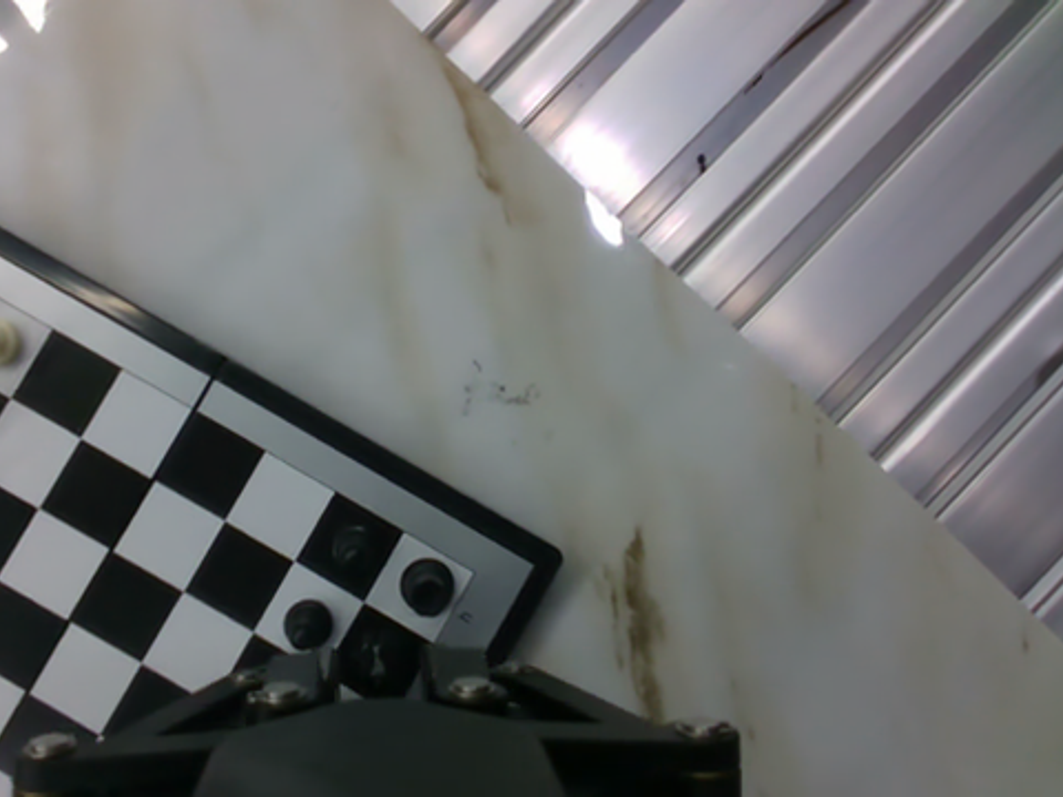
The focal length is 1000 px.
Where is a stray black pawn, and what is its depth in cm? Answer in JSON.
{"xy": [428, 585], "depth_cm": 26.9}
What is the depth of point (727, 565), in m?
0.292
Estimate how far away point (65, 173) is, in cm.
29.5
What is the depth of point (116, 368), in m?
0.279
